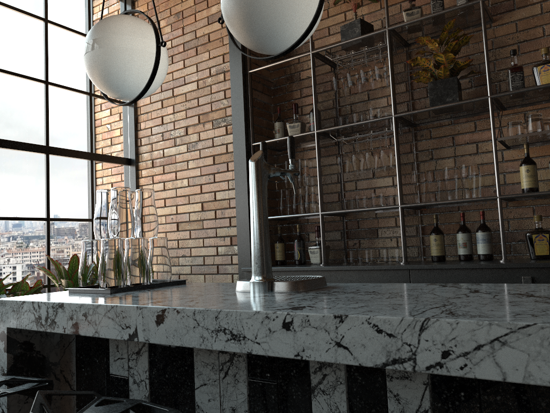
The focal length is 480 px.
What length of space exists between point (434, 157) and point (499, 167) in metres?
0.41

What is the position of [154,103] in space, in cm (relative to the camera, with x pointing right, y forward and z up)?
(-106, 422, 91)

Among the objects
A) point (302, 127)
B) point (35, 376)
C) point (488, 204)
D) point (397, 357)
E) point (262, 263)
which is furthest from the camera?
point (302, 127)

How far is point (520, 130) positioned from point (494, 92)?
1.53ft

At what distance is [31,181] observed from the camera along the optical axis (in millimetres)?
3577

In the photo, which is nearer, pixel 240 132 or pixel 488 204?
pixel 488 204

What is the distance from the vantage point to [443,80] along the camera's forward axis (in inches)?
113

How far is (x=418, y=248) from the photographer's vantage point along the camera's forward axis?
10.3 ft

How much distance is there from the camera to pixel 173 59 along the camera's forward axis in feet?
13.5

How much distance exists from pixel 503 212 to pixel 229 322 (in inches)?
93.6

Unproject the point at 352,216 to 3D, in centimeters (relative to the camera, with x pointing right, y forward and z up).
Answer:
(57, 353, -7)

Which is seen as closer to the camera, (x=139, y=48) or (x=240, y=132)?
(x=139, y=48)

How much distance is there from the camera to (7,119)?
11.4 ft

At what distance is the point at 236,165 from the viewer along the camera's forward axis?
3651 mm

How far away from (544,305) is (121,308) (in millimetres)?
1082

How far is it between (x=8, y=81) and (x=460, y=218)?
11.0 ft

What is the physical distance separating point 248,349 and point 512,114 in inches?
101

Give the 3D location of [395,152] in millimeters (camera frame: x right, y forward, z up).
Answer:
(756, 2988, 335)

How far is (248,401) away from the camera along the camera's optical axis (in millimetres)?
1369

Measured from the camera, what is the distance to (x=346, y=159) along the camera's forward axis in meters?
3.23

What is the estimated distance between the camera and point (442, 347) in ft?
2.85

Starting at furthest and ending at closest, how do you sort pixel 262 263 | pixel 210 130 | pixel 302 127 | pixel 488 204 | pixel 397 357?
pixel 210 130 → pixel 302 127 → pixel 488 204 → pixel 262 263 → pixel 397 357
